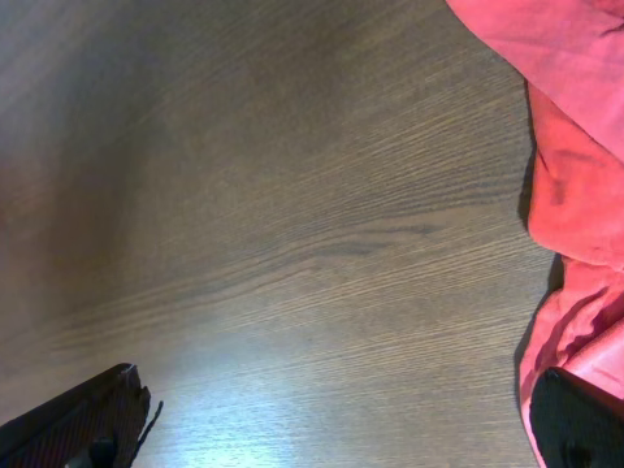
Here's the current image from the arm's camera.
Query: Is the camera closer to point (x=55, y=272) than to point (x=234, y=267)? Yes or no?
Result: no
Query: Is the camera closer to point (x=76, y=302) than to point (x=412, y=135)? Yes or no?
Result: no
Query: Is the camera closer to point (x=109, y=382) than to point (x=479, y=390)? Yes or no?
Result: yes
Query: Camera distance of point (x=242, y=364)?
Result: about 39.1 cm
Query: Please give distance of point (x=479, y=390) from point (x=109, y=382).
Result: about 27.9 cm
